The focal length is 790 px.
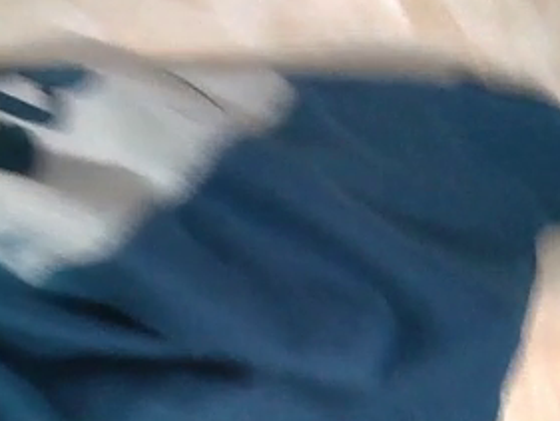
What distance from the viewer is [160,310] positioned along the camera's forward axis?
0.256 metres

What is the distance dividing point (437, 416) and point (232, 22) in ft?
0.651

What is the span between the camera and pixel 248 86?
0.337 m

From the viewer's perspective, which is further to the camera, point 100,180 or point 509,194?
point 509,194

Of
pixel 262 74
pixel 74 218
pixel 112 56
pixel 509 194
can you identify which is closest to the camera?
pixel 74 218

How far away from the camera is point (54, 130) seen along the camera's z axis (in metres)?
0.268

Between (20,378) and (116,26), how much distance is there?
14.3cm

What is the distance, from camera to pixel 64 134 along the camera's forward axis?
0.270m

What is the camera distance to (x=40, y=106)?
26.8 centimetres

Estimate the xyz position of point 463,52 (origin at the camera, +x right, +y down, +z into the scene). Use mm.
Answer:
(94, -80, 410)

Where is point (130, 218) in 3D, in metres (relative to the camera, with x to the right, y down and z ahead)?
(-0.050, 0.003, 0.263)

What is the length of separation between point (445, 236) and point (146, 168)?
0.495ft

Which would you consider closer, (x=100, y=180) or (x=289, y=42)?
(x=100, y=180)

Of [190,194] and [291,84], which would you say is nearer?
[190,194]

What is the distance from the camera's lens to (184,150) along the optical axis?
0.300 metres

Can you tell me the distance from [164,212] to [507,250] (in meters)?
0.190

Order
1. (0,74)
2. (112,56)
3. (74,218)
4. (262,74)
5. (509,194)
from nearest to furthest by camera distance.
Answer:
(74,218), (0,74), (112,56), (262,74), (509,194)

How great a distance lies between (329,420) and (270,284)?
0.069m

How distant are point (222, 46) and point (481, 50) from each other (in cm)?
15.5

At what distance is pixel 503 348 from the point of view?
1.224 feet

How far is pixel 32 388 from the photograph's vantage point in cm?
24.0

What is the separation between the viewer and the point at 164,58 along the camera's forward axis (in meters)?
0.319

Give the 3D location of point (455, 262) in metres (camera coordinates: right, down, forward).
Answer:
(0.081, 0.024, 0.360)
